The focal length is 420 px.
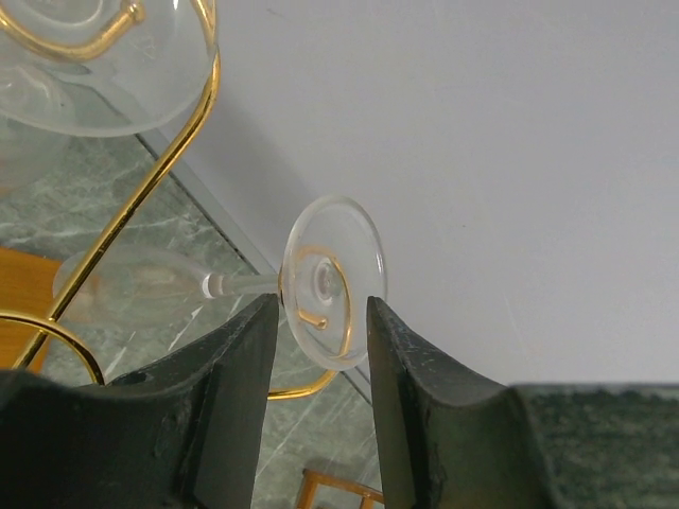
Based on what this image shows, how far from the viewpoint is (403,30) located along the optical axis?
263mm

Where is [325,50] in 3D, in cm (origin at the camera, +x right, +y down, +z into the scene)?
(-1.0, -15.0, 29.9)

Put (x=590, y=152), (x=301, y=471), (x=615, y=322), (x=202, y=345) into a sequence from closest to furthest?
(x=202, y=345) → (x=590, y=152) → (x=615, y=322) → (x=301, y=471)

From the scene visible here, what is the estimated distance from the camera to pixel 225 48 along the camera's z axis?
338 mm

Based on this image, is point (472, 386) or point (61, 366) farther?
point (61, 366)

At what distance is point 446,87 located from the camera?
0.913 feet

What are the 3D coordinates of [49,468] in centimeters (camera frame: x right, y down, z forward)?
(-2.6, 1.9, 3.8)

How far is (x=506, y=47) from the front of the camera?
9.56 inches

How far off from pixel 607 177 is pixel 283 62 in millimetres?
248

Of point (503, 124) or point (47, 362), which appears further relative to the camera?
point (47, 362)

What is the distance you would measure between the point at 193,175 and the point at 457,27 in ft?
1.125

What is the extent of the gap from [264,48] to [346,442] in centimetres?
61.2

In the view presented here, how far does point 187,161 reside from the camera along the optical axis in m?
0.478

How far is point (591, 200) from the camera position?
290 mm

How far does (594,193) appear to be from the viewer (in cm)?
28.5

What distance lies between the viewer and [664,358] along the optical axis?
1.215ft

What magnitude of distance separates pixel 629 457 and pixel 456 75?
279 mm
